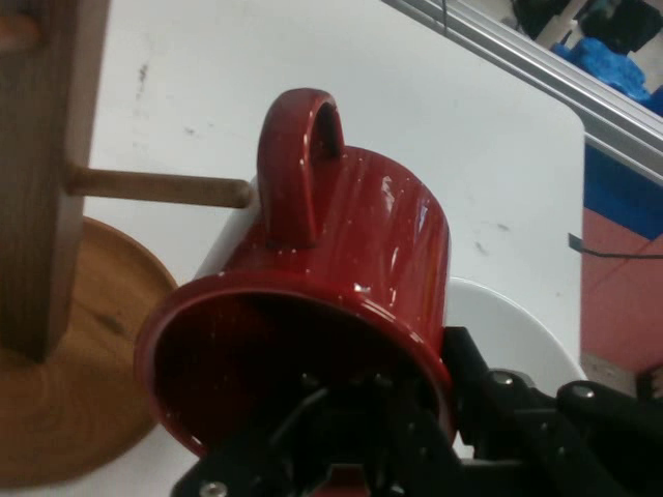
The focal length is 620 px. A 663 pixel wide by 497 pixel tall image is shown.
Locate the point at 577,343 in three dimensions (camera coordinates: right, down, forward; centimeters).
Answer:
(19.8, 7.7, 51.0)

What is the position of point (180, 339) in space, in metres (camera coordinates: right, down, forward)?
(-0.043, 0.026, 0.177)

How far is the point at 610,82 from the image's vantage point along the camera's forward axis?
3.545 feet

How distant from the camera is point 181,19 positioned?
22.01 inches

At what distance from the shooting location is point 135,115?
1.549 feet

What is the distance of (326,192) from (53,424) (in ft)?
0.702

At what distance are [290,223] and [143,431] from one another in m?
0.218

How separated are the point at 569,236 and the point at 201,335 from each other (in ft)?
1.588

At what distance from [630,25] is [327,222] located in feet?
10.550

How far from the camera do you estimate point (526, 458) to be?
110 mm

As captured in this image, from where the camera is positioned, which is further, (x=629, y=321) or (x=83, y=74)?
(x=629, y=321)

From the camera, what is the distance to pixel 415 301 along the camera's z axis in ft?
0.490

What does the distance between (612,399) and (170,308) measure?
0.100m

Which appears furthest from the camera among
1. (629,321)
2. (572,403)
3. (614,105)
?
(629,321)

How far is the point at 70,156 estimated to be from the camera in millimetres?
208

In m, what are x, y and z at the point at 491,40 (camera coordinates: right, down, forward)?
(0.236, -0.308, 0.936)

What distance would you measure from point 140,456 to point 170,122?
0.261 metres

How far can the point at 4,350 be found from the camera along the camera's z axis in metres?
0.311

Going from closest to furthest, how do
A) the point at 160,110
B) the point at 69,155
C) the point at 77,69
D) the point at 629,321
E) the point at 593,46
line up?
the point at 77,69
the point at 69,155
the point at 160,110
the point at 593,46
the point at 629,321

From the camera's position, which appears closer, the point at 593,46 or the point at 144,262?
the point at 144,262

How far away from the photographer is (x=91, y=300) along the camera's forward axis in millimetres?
344

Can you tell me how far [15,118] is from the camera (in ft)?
0.633

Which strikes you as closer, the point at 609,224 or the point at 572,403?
the point at 572,403
